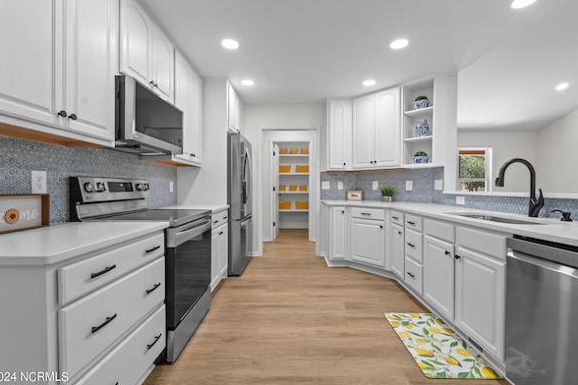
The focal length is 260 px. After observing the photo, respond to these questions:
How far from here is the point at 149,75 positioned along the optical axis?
6.53 ft

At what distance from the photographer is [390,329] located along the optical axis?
80.6 inches

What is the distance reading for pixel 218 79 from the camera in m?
3.16

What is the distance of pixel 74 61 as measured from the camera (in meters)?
1.31

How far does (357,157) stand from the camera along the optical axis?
3.77 meters

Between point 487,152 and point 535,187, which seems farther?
point 487,152

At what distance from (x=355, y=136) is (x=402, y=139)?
71 centimetres

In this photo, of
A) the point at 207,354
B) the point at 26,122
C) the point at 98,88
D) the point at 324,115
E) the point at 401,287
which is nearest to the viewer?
the point at 26,122

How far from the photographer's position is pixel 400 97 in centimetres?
331

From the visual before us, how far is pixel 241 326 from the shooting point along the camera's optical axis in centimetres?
212

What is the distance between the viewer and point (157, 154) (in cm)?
226

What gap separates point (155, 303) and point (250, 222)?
2.27 meters

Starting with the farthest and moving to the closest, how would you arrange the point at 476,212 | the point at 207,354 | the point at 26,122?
the point at 476,212 → the point at 207,354 → the point at 26,122

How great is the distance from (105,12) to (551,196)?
120 inches

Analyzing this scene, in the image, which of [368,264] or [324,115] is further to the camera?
[324,115]

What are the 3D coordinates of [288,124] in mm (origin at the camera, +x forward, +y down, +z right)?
(4162, -1093, 0)

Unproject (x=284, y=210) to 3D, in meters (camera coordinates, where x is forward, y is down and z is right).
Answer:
(6.47, 0.44, -0.10)

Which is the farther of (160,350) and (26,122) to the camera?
(160,350)

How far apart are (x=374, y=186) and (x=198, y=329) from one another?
299cm

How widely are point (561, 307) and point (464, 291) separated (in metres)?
0.65

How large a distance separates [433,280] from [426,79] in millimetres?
2311

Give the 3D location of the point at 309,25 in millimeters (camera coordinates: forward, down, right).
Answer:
(2076, -1350, 166)

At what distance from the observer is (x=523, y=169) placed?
77.6 inches
